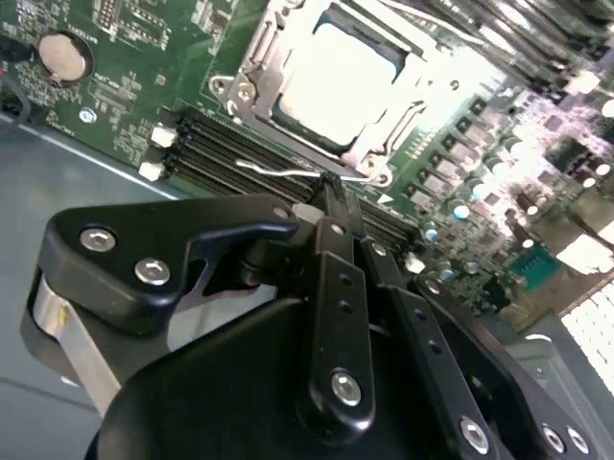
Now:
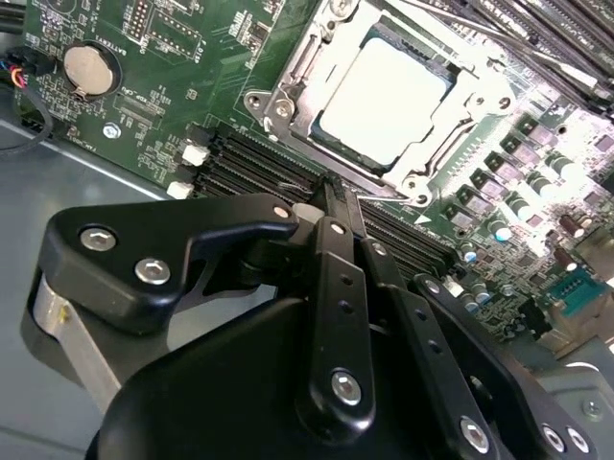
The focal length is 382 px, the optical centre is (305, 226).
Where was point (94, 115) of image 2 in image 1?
[70, 100]
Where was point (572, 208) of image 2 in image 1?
[527, 187]
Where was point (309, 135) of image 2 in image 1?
[270, 117]
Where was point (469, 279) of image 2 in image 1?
[429, 255]
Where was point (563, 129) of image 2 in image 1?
[513, 110]
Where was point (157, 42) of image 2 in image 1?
[126, 30]
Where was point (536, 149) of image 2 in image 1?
[488, 129]
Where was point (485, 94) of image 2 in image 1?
[434, 76]
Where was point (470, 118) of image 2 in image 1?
[422, 100]
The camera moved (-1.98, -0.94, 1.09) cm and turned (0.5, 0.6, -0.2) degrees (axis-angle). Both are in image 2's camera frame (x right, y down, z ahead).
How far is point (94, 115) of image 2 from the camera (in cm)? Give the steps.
Match in image 1: (70, 100)
Lens distortion: small
Without the rotation = (70, 100) rotated by (-0.5, -0.6, 0.2) degrees = (66, 102)
Disparity in x = 66 − 94 = -28 px
Pixels from centre = 66 − 305 = -239 px
Depth = (focal length × move right − pixels from centre × move ahead) ÷ disparity = (382 × (-1.98) − (-239) × 1.09) ÷ (-28) = (-756.36 − (-260.51)) ÷ (-28) = -495.85 ÷ (-28) = 17.7 cm
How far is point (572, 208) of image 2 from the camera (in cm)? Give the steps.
Match in image 1: (527, 187)
Lens distortion: small
Without the rotation = (527, 187) rotated by (-0.5, -0.6, 0.2) degrees = (522, 191)
Disparity in x = 522 − 572 = -50 px
Pixels from centre = 522 − 305 = 217 px
Depth = (focal length × move right − pixels from centre × move ahead) ÷ disparity = (382 × (-1.98) − 217 × 1.09) ÷ (-50) = (-756.36 − 236.53) ÷ (-50) = -992.89 ÷ (-50) = 19.9 cm
